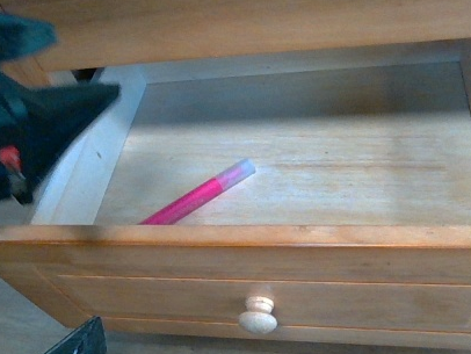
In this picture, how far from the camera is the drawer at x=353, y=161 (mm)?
About 406 mm.

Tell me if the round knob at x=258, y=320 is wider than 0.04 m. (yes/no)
No.

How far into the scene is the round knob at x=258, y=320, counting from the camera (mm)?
About 293 mm.

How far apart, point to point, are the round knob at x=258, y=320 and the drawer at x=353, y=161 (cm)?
About 18.4 cm.

